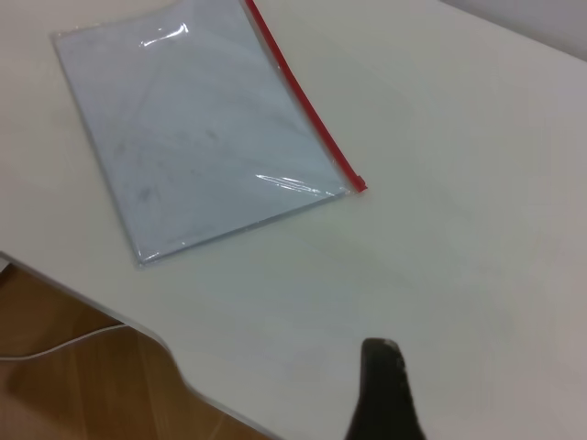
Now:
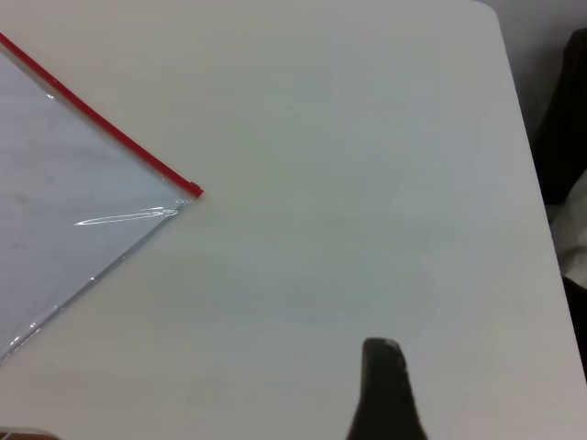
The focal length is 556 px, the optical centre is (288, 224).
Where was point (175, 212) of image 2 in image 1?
[335, 196]
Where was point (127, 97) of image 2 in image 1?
[330, 81]
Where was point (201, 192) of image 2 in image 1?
[364, 188]
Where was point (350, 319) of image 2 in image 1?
[464, 362]
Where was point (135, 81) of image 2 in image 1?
[341, 68]
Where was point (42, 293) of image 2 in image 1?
[200, 221]
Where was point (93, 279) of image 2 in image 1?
[245, 226]
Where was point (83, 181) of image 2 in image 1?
[266, 140]
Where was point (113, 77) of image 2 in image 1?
[323, 59]
